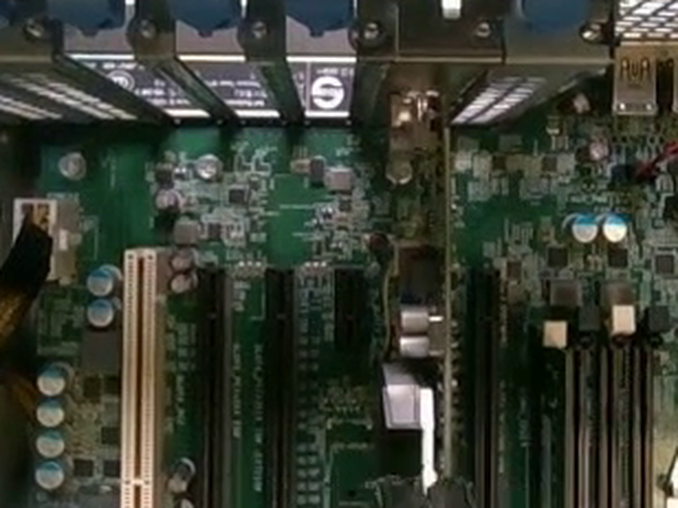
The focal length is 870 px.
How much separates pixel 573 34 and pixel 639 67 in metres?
0.104

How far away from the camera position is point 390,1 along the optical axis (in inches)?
6.13

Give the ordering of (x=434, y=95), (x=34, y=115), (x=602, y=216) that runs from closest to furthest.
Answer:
(x=434, y=95) → (x=34, y=115) → (x=602, y=216)

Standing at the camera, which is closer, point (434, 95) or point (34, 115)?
point (434, 95)

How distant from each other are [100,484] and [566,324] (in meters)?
0.149

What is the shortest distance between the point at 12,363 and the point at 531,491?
16.0cm

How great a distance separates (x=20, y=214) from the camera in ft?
0.805

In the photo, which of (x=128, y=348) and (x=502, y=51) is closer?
(x=502, y=51)

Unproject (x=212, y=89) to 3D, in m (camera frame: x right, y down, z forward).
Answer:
(-0.030, -0.039, 0.203)

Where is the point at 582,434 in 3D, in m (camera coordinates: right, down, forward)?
(0.073, 0.054, 0.264)

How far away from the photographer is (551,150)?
0.878 feet

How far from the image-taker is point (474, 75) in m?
0.172

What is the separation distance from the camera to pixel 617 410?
10.46 inches

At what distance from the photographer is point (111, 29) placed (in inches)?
6.27

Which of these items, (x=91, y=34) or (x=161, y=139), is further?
(x=161, y=139)

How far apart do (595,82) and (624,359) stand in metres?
0.084

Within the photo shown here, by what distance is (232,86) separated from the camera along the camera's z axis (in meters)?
0.200

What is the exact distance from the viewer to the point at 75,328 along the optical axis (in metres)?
0.269

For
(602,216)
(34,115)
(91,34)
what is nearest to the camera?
(91,34)

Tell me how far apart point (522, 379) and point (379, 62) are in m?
0.141

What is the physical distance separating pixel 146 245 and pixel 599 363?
0.143m

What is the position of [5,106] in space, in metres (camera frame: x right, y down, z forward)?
(-0.086, -0.038, 0.221)

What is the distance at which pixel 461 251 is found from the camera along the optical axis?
26.9 centimetres
